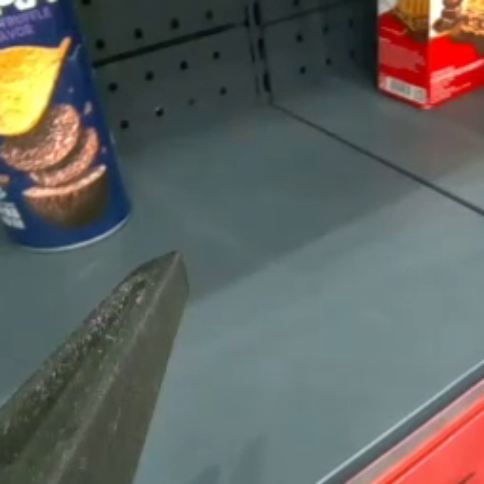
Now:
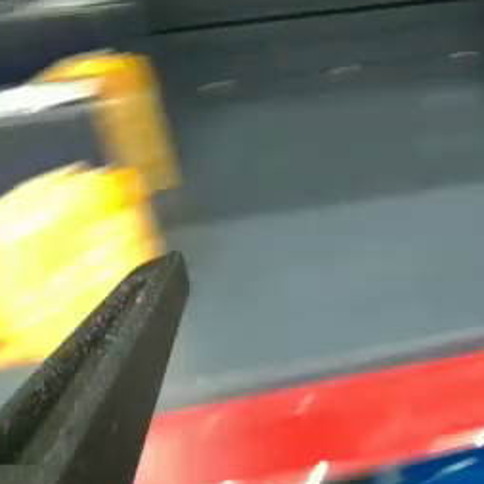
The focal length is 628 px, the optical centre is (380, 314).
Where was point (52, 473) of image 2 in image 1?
on the gripper
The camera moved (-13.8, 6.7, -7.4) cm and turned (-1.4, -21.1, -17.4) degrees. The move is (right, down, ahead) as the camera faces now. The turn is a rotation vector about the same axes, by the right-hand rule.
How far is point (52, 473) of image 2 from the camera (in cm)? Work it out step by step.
In image 1: it moves with the camera, so can't triangulate
Depth ≈ 7.4 cm
